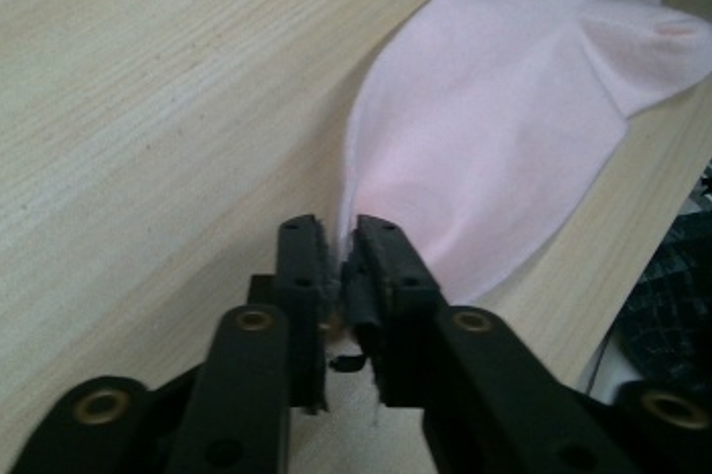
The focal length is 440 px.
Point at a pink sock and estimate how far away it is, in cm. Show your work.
Location: (512, 77)
Opposite edges: (409, 21), (585, 190)
Apparent span = √((585 - 409)² + (190 - 21)²) = 244 px
Real span ≈ 7.5 cm
Distance = focal length · real span / apparent span = 440 · 7.5 / 244 = 13.5 cm
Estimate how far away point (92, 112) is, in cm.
12.0
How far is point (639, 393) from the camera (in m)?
0.059
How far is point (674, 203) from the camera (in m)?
0.156
